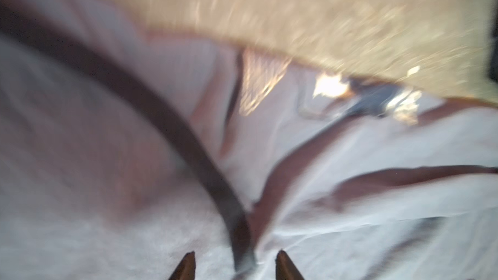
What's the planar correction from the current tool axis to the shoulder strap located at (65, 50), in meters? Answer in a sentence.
The alignment correction needed for the shoulder strap located at (65, 50) in the tool frame is 0.106 m left and 0.092 m up.

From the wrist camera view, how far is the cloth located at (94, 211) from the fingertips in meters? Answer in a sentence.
The straight-line distance between the gripper tips and the cloth located at (94, 211) is 0.101 m.

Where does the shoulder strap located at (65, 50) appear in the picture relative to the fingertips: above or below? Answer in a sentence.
The shoulder strap located at (65, 50) appears above the fingertips in the picture.

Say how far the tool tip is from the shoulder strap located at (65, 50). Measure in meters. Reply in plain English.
Straight-line range from the fingertips to the shoulder strap located at (65, 50): 0.156 m.

